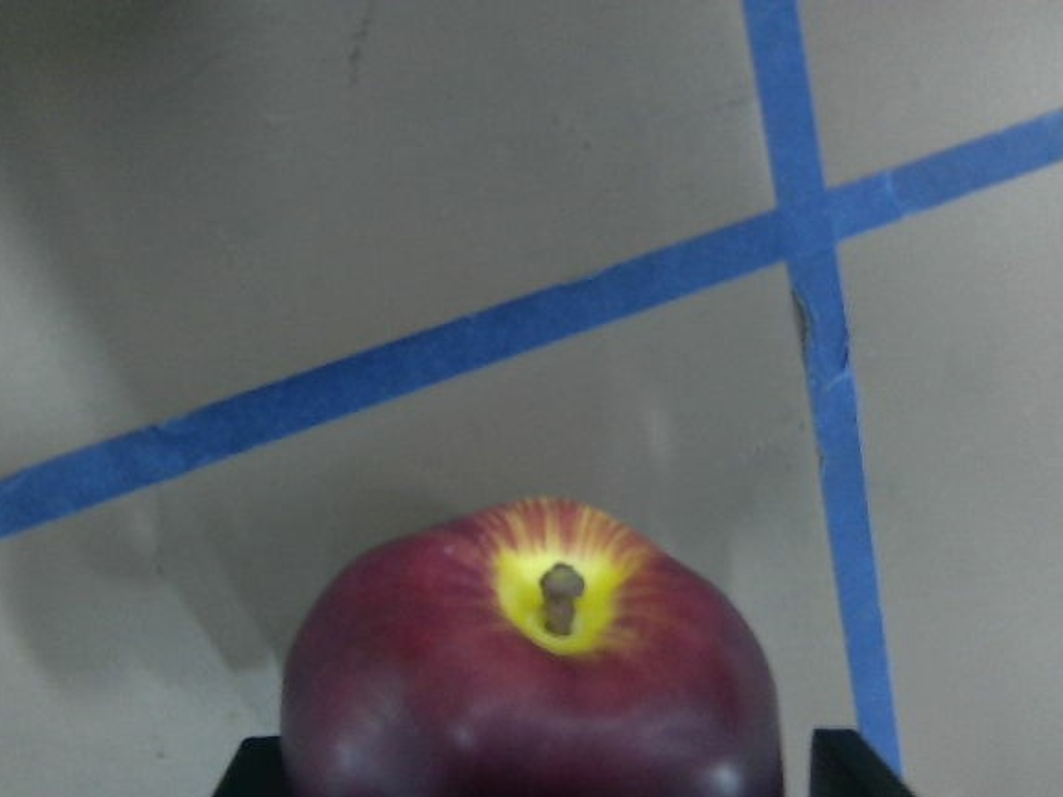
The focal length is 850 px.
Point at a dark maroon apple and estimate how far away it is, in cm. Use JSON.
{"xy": [533, 707], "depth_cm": 12.0}
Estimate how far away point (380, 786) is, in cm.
11.7
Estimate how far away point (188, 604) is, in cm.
15.5
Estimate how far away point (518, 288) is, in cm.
15.0
